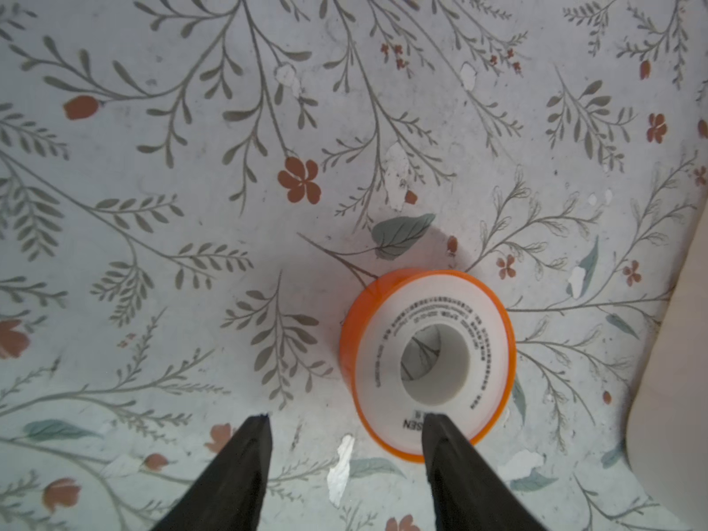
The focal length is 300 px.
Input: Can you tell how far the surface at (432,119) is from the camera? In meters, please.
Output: approx. 0.132 meters
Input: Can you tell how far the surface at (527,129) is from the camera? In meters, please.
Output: approx. 0.143 meters
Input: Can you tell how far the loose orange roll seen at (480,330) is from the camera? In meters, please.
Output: approx. 0.120 meters
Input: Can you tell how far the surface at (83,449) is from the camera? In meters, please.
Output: approx. 0.109 meters
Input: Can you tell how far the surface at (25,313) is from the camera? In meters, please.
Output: approx. 0.103 meters
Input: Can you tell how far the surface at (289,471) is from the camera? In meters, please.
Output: approx. 0.125 meters
